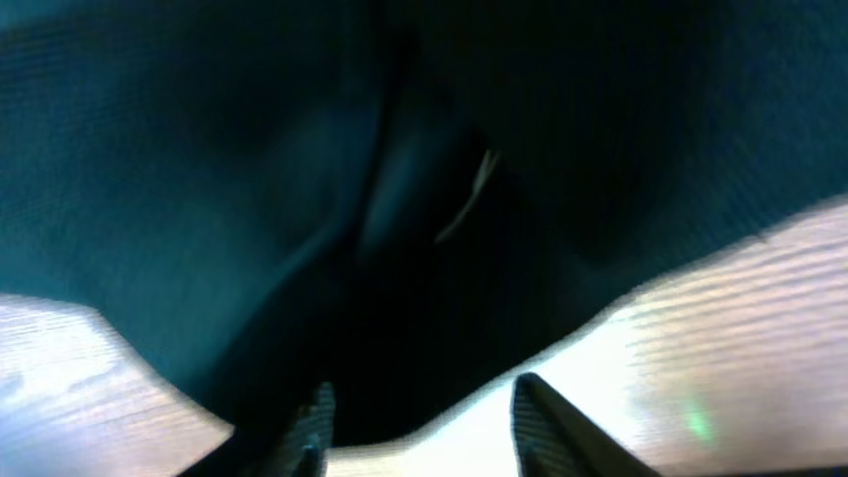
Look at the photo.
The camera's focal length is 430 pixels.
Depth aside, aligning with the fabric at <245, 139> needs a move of 7 cm left and 4 cm up.
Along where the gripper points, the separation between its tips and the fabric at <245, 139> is 9 cm.
